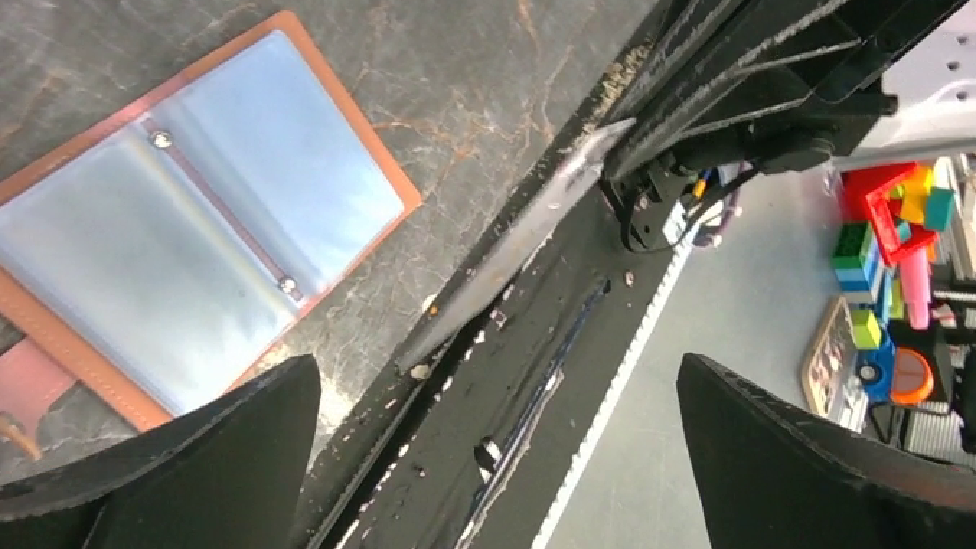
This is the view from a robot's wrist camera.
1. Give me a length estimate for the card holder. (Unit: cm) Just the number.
15.9
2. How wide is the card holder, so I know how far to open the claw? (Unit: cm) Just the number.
10.3
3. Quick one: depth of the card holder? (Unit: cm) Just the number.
22.7
